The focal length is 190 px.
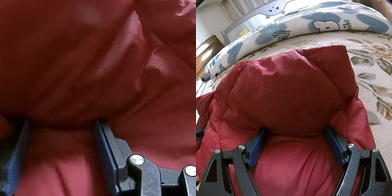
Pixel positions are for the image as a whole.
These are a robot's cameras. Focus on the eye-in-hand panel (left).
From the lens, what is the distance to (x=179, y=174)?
0.08m

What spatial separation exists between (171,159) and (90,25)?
0.09m

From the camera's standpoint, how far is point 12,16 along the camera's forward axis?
2.85 inches

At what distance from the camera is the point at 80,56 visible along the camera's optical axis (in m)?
0.09

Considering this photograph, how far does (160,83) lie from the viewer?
0.12 metres

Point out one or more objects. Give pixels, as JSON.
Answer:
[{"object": "red quilted puffer jacket", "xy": [63, 44]}]

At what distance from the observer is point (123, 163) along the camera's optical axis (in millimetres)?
80

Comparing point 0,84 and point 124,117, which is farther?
point 124,117

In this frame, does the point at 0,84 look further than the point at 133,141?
No

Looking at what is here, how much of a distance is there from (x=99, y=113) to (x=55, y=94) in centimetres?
2.9

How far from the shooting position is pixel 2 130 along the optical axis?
86mm

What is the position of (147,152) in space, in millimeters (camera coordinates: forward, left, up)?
(114, -32, -34)

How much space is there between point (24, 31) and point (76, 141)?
0.221ft

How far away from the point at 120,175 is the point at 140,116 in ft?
0.17

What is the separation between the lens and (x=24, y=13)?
74 mm

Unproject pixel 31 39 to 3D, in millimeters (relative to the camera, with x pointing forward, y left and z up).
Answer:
(80, 30, 27)

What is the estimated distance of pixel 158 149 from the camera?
115 millimetres
